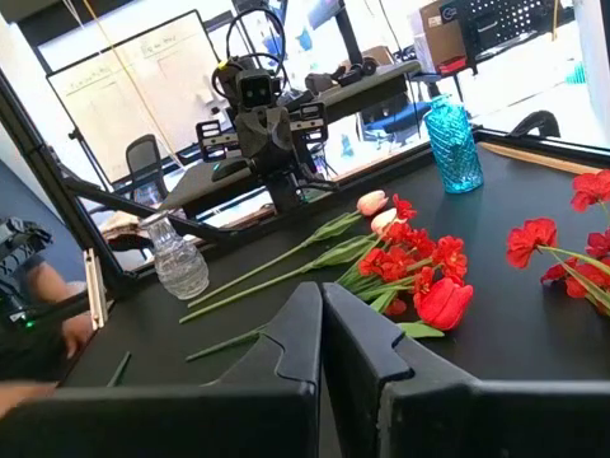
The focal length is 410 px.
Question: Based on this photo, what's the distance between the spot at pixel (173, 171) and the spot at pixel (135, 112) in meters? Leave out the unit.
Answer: 0.51

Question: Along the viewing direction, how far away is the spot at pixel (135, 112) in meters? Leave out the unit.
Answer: 3.00

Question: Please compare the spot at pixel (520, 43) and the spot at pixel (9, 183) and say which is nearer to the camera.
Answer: spot at pixel (520, 43)

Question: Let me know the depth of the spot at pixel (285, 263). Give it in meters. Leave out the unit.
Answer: 0.60

